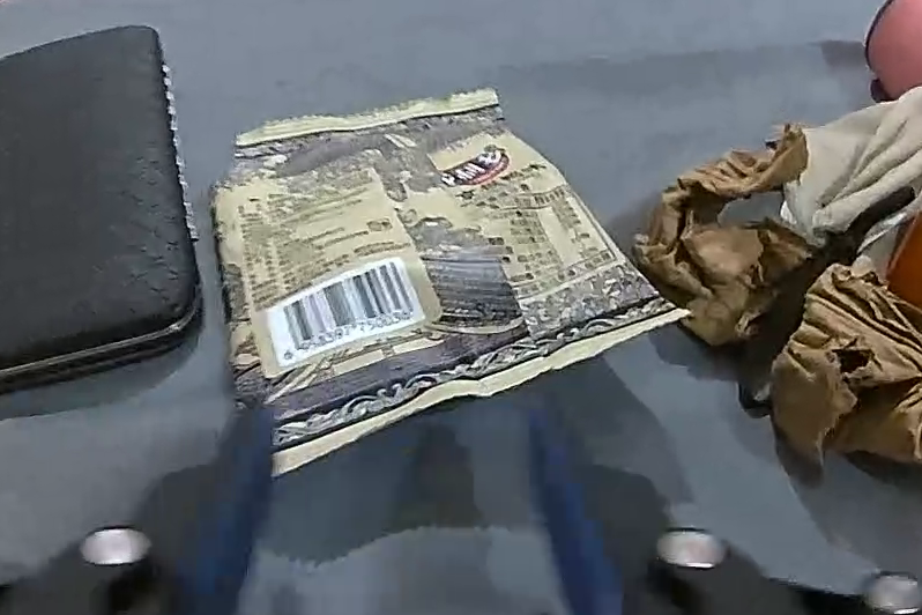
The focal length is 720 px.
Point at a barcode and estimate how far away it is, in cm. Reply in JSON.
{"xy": [364, 303], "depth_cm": 16.4}
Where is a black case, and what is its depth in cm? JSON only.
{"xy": [62, 261], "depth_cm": 17.7}
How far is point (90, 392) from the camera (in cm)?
16.4
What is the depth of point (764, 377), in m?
0.168
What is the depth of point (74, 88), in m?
0.234
